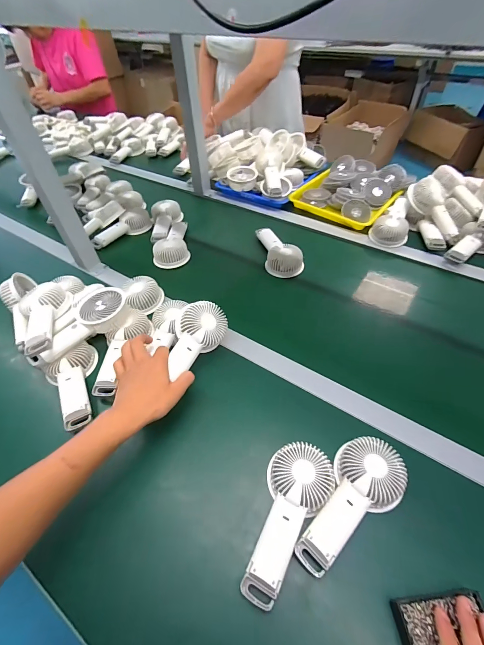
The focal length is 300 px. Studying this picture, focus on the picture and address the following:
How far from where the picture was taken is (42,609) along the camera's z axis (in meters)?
0.34

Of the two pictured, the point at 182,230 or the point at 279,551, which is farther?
the point at 182,230

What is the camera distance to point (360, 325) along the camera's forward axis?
82.8cm

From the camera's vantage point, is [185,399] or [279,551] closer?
[279,551]

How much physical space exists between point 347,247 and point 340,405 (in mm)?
447

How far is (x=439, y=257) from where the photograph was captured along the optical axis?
702 millimetres

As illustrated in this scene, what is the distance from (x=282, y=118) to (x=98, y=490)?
1255 millimetres

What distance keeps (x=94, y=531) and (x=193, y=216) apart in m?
0.78

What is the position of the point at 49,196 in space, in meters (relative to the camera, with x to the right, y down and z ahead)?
(-0.379, -0.247, 0.598)

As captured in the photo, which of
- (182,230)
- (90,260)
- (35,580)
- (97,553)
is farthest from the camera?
(182,230)

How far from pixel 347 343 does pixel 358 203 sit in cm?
37.6

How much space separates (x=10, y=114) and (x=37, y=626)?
70.8 centimetres

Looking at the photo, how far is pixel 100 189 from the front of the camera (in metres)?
0.98

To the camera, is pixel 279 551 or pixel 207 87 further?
pixel 207 87

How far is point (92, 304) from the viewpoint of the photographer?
56.2 centimetres

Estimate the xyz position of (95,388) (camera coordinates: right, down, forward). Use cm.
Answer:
(-24.3, 10.9, 50.4)

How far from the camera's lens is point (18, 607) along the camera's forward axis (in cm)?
32.6

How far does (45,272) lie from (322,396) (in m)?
0.70

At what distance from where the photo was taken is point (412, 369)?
0.79m

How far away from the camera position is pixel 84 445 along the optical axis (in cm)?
35.4

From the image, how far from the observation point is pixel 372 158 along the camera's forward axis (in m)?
2.14

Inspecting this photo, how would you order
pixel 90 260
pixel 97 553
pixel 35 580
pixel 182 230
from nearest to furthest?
1. pixel 35 580
2. pixel 97 553
3. pixel 90 260
4. pixel 182 230

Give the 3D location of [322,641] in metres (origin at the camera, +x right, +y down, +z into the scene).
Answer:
(0.086, 0.340, 0.325)
